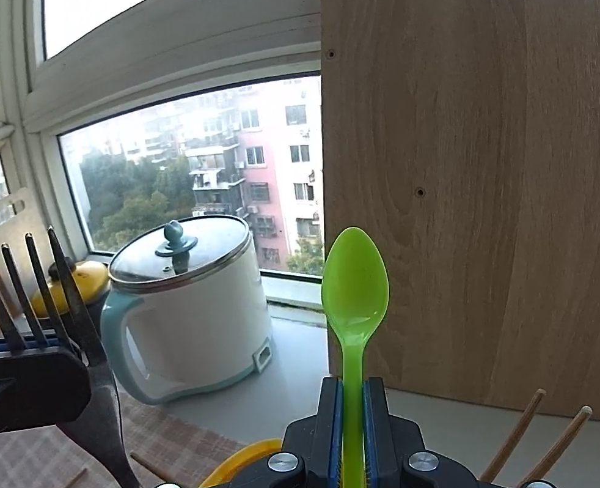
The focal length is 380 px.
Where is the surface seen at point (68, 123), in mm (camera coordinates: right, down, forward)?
(-446, -240, 595)

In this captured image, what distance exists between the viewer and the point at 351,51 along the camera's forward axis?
294mm

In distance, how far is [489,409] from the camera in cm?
31.7

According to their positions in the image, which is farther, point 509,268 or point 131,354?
point 131,354

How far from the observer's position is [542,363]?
28.2 cm

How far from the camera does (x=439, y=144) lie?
282 millimetres

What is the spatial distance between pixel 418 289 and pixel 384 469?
0.270m

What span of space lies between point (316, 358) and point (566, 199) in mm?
322

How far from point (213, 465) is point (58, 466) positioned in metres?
0.199

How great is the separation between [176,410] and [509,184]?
40.2cm

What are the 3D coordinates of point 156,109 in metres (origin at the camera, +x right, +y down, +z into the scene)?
(-0.232, -0.218, 0.545)

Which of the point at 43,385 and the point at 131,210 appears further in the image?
the point at 131,210

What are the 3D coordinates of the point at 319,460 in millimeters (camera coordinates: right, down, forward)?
(3, 49, 75)

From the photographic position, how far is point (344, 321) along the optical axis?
0.427 feet

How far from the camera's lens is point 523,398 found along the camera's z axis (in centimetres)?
29.9

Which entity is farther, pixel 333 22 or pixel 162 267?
pixel 162 267

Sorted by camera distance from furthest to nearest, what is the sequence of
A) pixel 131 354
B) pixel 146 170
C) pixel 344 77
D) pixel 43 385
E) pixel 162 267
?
pixel 146 170 > pixel 162 267 > pixel 131 354 > pixel 344 77 > pixel 43 385

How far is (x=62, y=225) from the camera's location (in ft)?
2.391

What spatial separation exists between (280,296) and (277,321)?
0.042 meters

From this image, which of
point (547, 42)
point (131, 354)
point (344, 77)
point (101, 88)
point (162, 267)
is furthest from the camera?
point (101, 88)

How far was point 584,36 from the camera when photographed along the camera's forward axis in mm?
196

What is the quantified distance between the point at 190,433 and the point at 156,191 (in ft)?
1.384

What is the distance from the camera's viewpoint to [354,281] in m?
0.134
